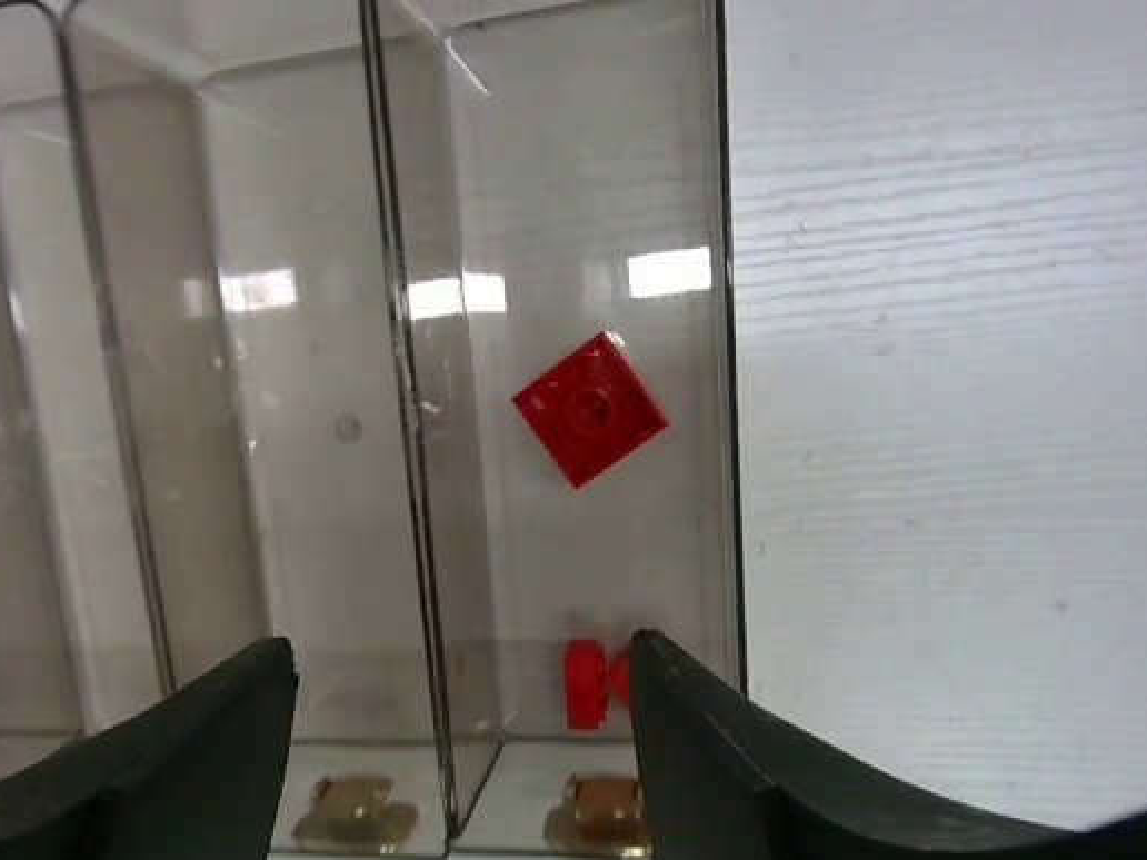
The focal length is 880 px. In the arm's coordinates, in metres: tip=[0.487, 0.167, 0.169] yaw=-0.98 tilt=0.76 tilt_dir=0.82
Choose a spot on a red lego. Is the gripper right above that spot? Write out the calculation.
Red lego: at (592, 412)
Going straight down, the gripper lands at: (565, 543)
Gap right in the picture ≈ 0.011 m
Gap up in the picture ≈ 0.041 m
Picture right, in the arm's axes = (cos(yaw), sin(yaw)) = (cos(-0.98), sin(-0.98)) = (0.557, -0.830)
Picture up, in the arm's axes = (-sin(yaw), cos(yaw)) = (0.830, 0.557)
Move = gap right × picture right + gap up × picture up = 0.011 × (0.557, -0.830) + 0.041 × (0.830, 0.557) = (0.040, 0.014) m
Target = tip + move = (0.487, 0.167) + (0.040, 0.014) = (0.527, 0.181) m
Distance to move = √(0.040² + 0.014²) = 0.042 m
Lined up (within 0.02 m)? 0.042 ≥ 0.02, so no
